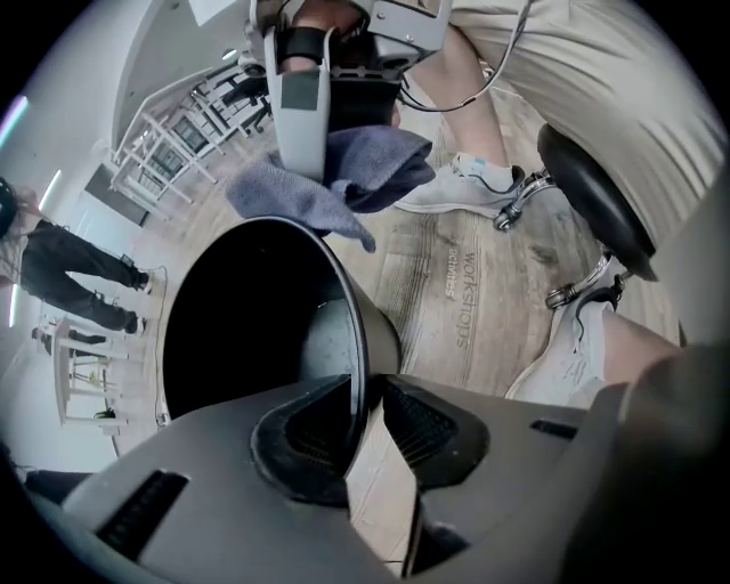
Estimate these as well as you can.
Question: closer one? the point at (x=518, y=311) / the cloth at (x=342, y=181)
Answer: The cloth at (x=342, y=181)

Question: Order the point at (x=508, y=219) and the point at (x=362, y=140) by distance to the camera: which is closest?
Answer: The point at (x=362, y=140)

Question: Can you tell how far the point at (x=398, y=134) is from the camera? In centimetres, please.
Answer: 10.2 cm

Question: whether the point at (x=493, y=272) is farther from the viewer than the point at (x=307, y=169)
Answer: Yes

